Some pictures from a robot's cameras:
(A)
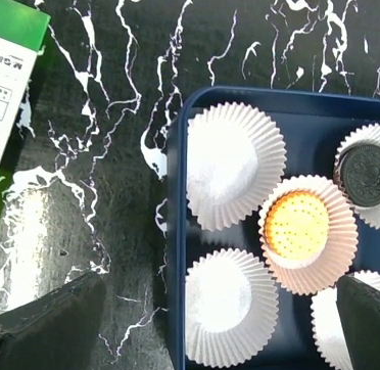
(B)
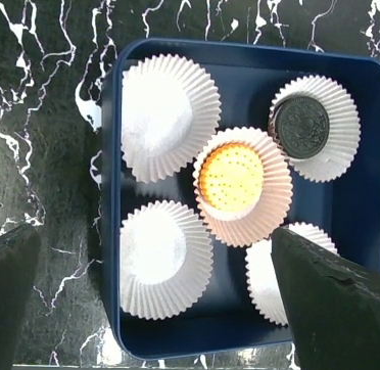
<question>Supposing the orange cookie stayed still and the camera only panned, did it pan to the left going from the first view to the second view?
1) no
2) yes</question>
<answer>1</answer>
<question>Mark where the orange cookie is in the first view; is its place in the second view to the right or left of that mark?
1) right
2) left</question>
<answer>2</answer>
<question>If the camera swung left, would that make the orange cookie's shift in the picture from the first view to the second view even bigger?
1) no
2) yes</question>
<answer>1</answer>
